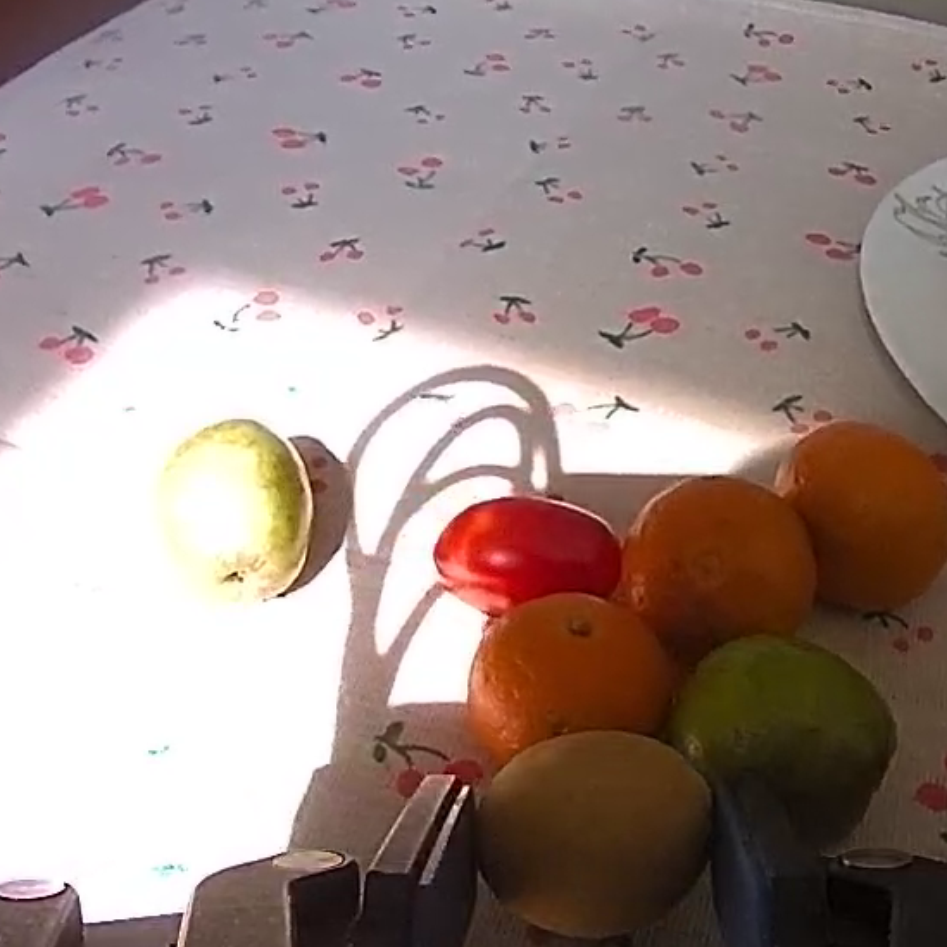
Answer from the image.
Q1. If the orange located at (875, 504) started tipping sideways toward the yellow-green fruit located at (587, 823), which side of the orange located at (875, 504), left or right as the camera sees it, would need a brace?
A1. left

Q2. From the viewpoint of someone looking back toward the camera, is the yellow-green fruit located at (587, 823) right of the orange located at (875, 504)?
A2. yes

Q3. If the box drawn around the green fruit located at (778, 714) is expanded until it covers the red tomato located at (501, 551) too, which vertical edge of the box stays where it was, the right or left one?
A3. right

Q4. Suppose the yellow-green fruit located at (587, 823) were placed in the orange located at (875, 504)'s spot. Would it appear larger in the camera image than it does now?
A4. no

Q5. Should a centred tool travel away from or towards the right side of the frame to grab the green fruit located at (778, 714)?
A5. towards

